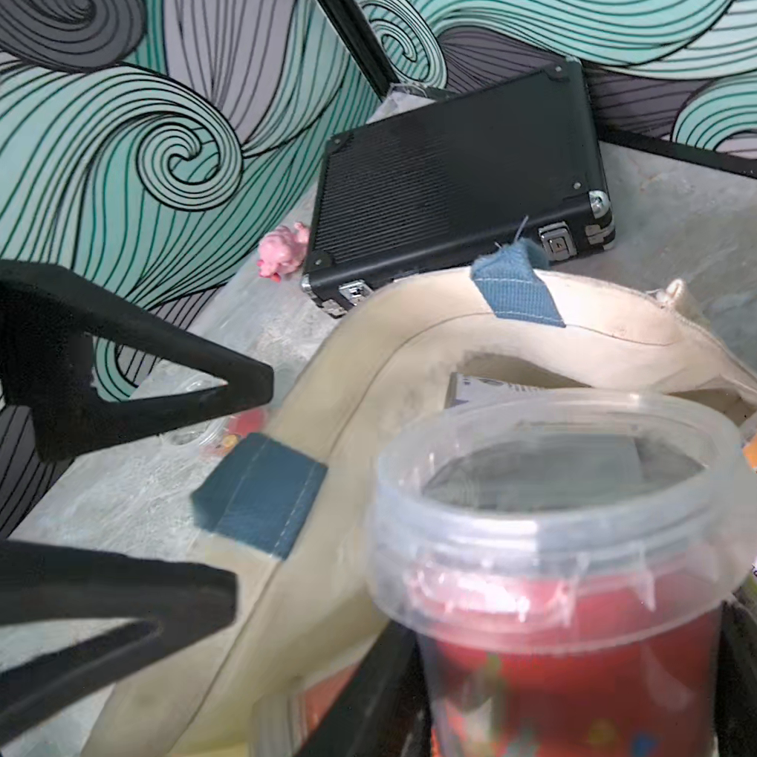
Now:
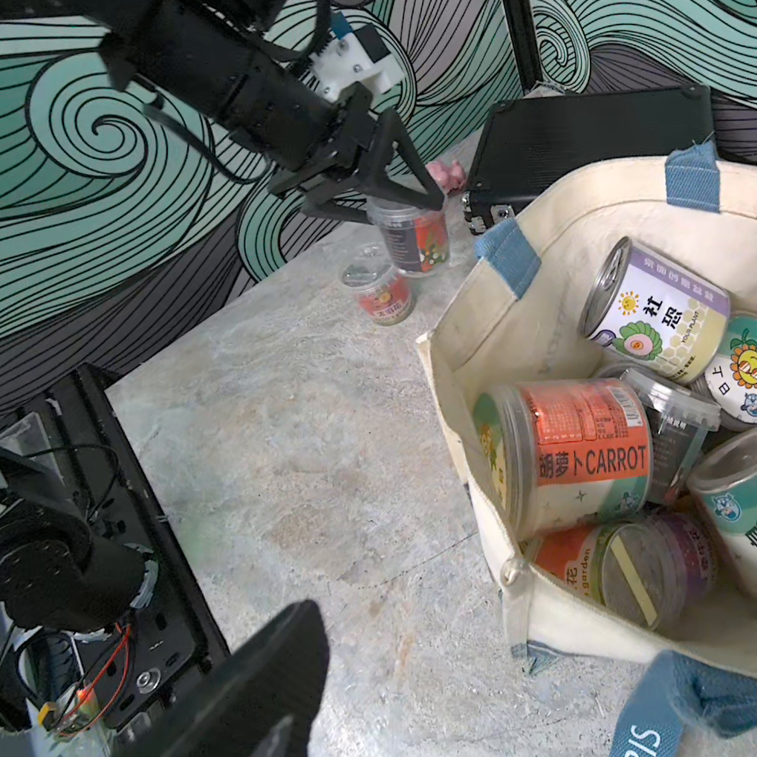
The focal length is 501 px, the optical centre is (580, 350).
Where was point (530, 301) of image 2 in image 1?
[314, 538]
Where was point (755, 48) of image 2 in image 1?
[618, 4]
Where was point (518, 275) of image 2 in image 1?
[276, 525]
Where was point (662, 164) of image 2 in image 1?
[469, 277]
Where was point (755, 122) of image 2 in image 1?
[643, 91]
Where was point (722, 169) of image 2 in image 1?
[546, 280]
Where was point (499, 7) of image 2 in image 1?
[315, 7]
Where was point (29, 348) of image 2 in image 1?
out of view
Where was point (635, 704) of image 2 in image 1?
out of view
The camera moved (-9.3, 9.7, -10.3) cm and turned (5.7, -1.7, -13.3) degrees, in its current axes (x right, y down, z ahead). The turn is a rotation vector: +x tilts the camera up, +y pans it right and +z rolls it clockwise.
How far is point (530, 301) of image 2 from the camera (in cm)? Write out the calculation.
In image 1: (314, 538)
Lens distortion: small, but non-square pixels can throw off triangulation
Depth ≈ 31.8 cm
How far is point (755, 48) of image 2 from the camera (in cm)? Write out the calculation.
In image 1: (618, 4)
Lens distortion: small, but non-square pixels can throw off triangulation
Depth ≈ 58.4 cm
